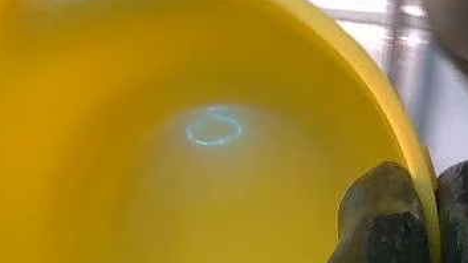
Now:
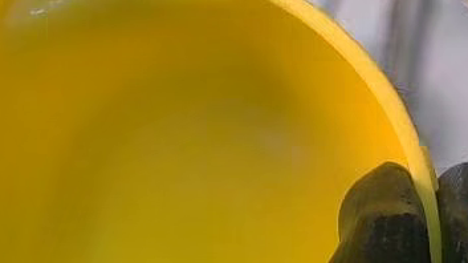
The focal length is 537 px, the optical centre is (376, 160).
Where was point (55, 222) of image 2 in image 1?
out of view
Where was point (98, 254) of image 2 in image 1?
out of view
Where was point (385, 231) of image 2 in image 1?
on the gripper
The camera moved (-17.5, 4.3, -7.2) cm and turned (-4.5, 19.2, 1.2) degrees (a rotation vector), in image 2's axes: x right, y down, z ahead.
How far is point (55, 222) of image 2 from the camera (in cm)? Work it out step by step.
Match in image 1: out of view, so can't triangulate
Depth ≈ 15.3 cm
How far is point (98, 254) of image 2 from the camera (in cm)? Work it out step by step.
Match in image 1: out of view, so can't triangulate
Depth ≈ 15.4 cm
